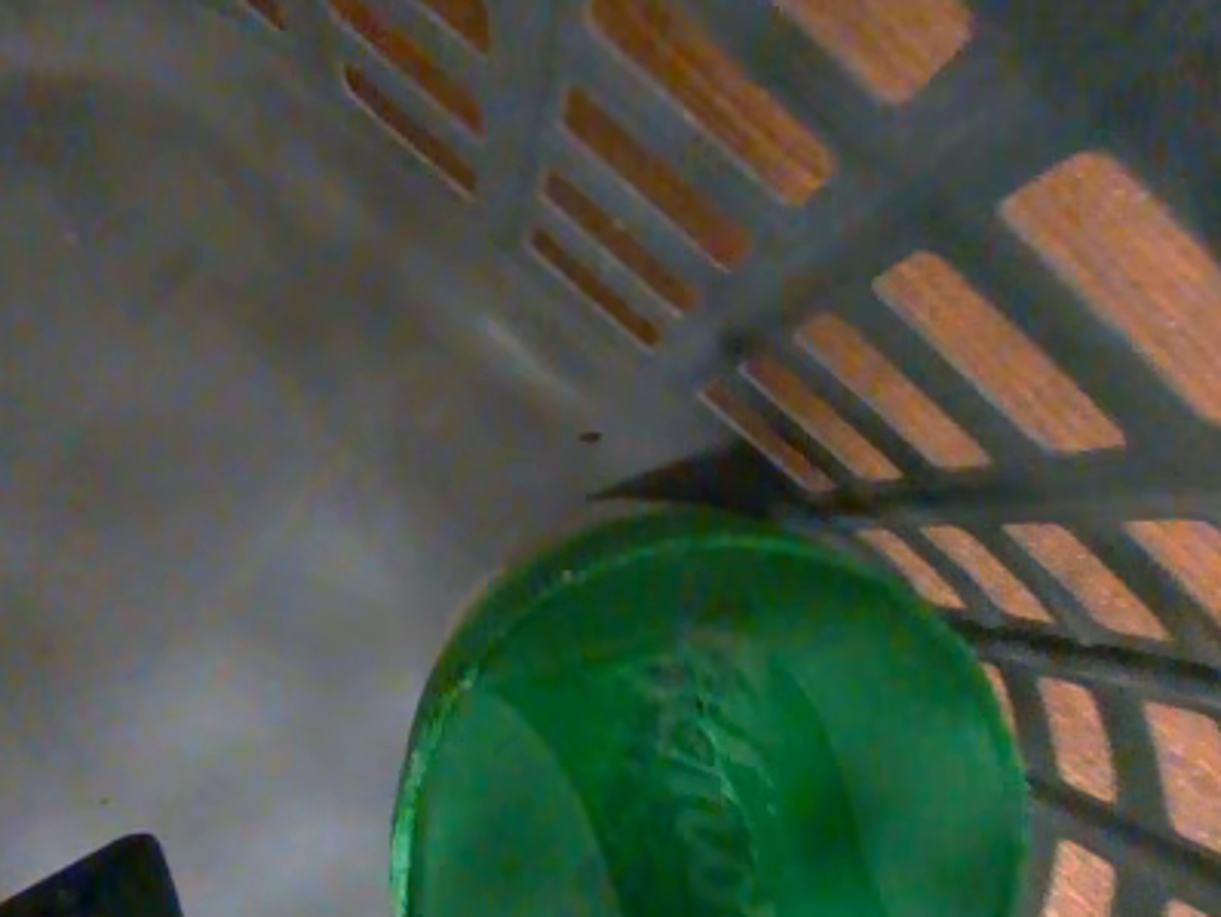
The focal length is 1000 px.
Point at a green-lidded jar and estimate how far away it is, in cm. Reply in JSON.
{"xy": [707, 829], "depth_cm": 9.8}
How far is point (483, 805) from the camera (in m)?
0.10
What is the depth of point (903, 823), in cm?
10.1
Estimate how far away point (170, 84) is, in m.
0.16
